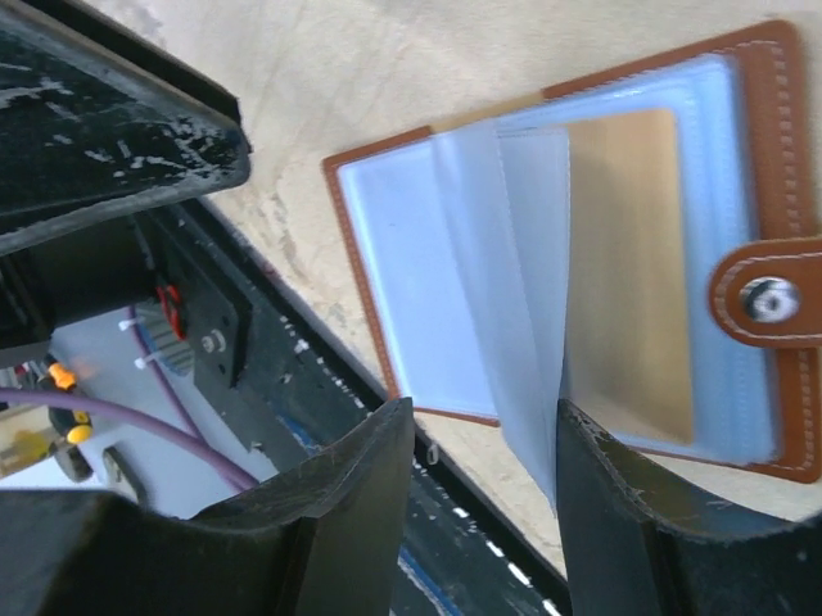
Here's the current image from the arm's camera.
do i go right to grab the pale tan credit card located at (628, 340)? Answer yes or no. Yes
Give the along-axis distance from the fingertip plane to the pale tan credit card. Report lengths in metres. Around 0.013 metres
